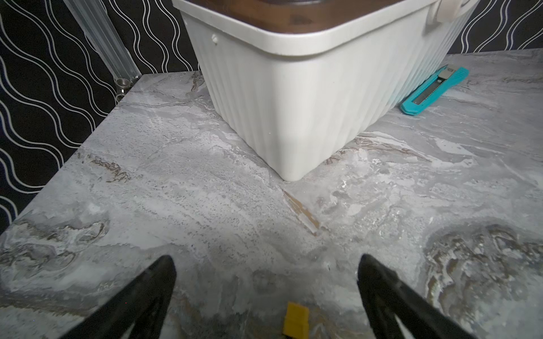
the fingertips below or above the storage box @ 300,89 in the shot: below
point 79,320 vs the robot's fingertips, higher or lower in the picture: lower
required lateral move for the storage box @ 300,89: right
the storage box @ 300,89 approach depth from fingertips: 5.7 centimetres
